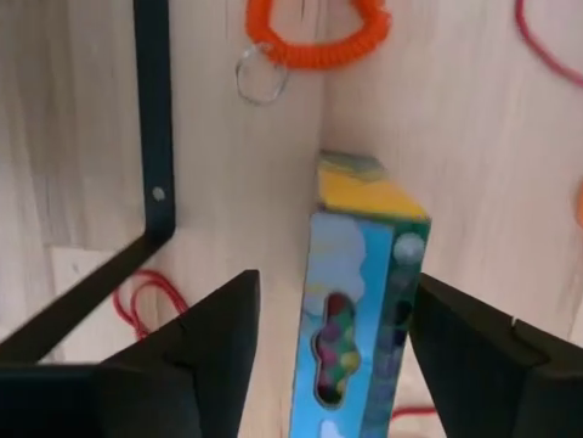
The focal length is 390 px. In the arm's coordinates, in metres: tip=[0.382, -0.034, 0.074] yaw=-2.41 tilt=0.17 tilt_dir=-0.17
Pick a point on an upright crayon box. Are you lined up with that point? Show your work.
Upright crayon box: at (356, 305)
Going straight down, the gripper lands at: (334, 291)
Gap right in the image ≈ 0.005 m
Gap up in the image ≈ 0.004 m
Image right, in the arm's axes = (cos(yaw), sin(yaw)) = (cos(-2.41), sin(-2.41)) = (-0.744, -0.668)
Image up, in the arm's axes = (-sin(yaw), cos(yaw)) = (0.668, -0.744)
Move = gap right · image right + gap up · image up = 0.005 · (-0.744, -0.668) + 0.004 · (0.668, -0.744) = (-0.001, -0.006) m
Goal = tip + move = (0.382, -0.034) + (-0.001, -0.006) = (0.381, -0.040) m
Length of the move = √((-0.001)² + (-0.006)²) = 0.006 m
Lined up (within 0.02 m)? 0.006 < 0.02, so yes
